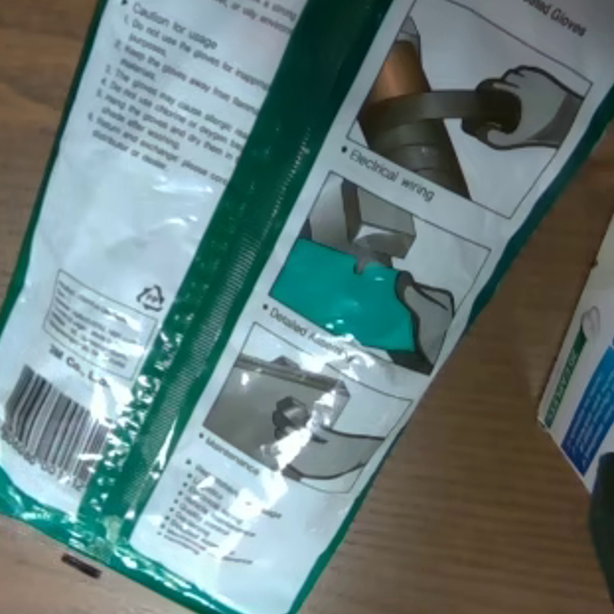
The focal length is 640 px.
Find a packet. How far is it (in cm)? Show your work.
Location: (269, 249)
Edges: (86, 50), (480, 306)
Size in the image = √((480 − 86)² + (306 − 50)²) = 470 px
Actual size ≈ 13.1 cm
Depth = focal length × actual size ÷ size in the image = 640 × 13.1 ÷ 470 = 17.8 cm
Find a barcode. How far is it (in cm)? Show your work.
Location: (54, 431)
Edges: (9, 401), (97, 460)
Size in the image = √((97 − 9)² + (460 − 401)²) = 106 px
Actual size ≈ 3.6 cm
Depth = focal length × actual size ÷ size in the image = 640 × 3.6 ÷ 106 = 21.7 cm
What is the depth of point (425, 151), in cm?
16.0
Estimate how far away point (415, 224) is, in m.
0.17
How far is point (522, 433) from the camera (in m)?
0.20
